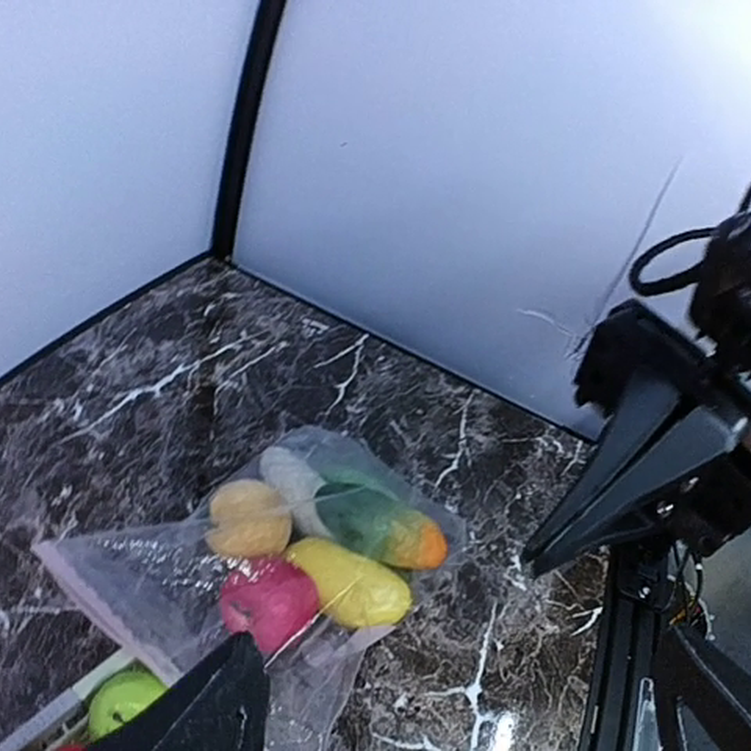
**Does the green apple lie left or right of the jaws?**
left

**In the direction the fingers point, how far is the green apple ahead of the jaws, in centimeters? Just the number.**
8.0

